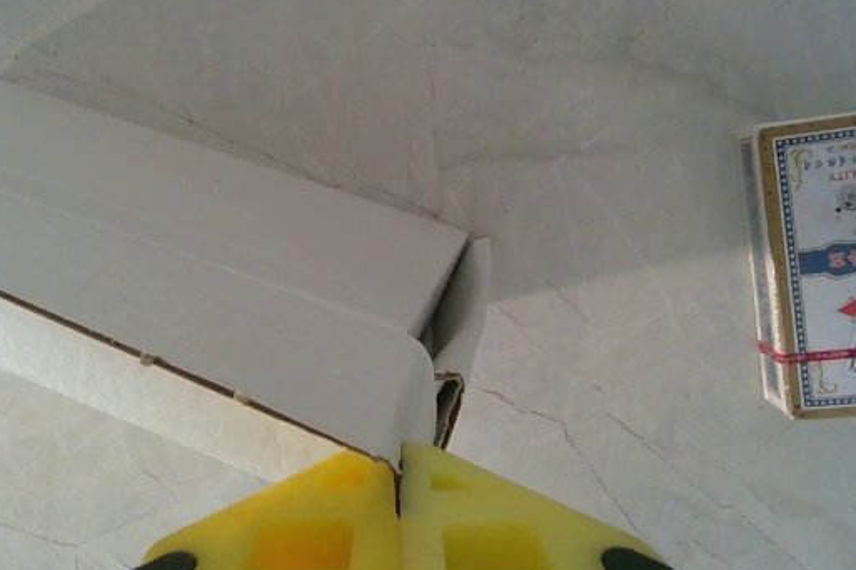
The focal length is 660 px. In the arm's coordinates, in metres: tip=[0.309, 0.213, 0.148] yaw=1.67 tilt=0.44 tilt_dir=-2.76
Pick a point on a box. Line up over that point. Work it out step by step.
Box: pixel (836, 200)
Spot straight below the gripper: (445, 321)
Error right in the picture: about 0.114 m
Error up in the picture: about 0.040 m
Picture right, in the arm's axes = (cos(yaw), sin(yaw)) = (cos(1.67), sin(1.67)) = (-0.099, 0.995)
Picture up, in the arm's axes = (-sin(yaw), cos(yaw)) = (-0.995, -0.099)
Move = error right * picture right + error up * picture up = 0.114 * (-0.099, 0.995) + 0.040 * (-0.995, -0.099) = (-0.051, 0.109) m
New position = tip + move = (0.309, 0.213) + (-0.051, 0.109) = (0.258, 0.322) m
Length of the move = sqrt((-0.051)^2 + 0.109^2) = 0.120 m
Lined up before moving (within 0.02 m)? 0.120 >= 0.02, so no
